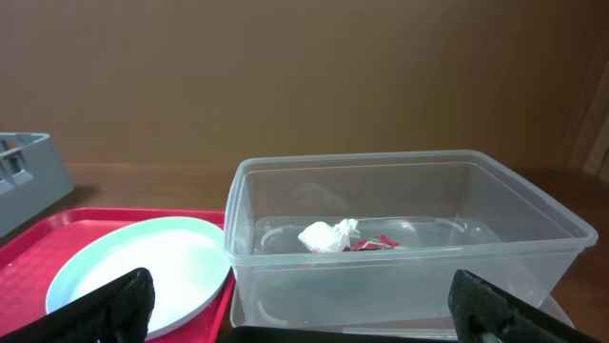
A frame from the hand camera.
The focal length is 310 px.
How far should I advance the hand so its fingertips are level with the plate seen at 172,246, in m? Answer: Roughly 0.239 m ahead of the tips.
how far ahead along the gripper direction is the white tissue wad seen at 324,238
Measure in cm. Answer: Approx. 22.5 cm.
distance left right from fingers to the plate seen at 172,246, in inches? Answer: From here, 6.4 in to the left.
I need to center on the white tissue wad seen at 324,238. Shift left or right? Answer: Right, that's it.
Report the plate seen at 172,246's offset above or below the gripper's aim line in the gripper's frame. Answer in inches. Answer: For the arm to point straight at the plate seen at 172,246, its up/down shift in gripper coordinates is 6.9 in down.
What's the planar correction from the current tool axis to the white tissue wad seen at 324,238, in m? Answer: Move 0.026 m to the right and 0.152 m down.
